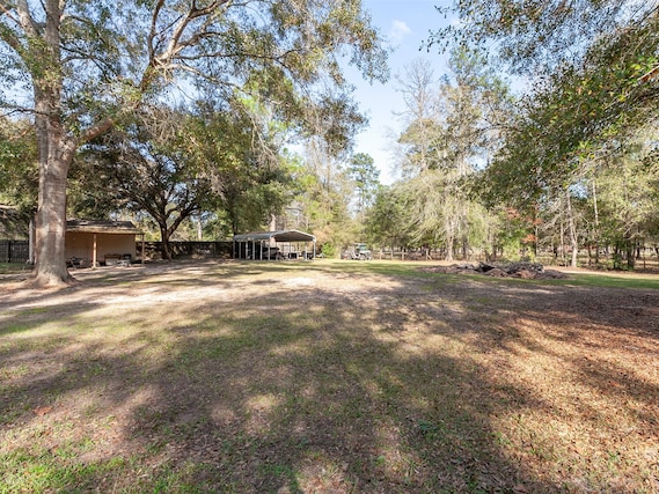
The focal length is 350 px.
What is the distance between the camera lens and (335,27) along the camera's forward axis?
8944 millimetres

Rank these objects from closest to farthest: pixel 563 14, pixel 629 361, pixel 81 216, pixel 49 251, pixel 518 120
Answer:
pixel 629 361
pixel 563 14
pixel 518 120
pixel 49 251
pixel 81 216

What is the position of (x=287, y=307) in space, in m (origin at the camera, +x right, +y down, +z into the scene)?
(-0.86, 1.24, 7.19)

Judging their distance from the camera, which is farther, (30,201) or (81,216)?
(81,216)

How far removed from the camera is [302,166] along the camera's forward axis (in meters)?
34.5

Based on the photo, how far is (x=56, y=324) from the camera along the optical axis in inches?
218

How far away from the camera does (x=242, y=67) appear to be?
10071 mm

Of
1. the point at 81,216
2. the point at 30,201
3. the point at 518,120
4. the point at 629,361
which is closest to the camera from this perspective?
the point at 629,361

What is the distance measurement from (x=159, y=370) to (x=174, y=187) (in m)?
22.6

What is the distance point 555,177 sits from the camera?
5.33 m

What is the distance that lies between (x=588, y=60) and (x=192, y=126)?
886 cm

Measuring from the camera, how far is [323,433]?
2470mm

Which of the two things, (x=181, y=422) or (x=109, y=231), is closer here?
(x=181, y=422)

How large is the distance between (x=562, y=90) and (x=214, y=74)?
9.44 meters

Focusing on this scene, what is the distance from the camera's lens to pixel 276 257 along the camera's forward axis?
95.2 ft

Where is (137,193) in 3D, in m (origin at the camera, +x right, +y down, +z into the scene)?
(-12.50, -3.47, 22.84)

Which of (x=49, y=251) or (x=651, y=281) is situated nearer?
(x=49, y=251)

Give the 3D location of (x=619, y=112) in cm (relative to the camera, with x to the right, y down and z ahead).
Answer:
(337, -156, 400)

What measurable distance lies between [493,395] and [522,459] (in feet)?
2.97

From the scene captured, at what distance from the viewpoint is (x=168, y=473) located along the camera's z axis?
6.70ft

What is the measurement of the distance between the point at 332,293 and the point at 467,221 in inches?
796

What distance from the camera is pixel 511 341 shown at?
15.1 feet

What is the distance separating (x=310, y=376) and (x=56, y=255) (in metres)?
10.3
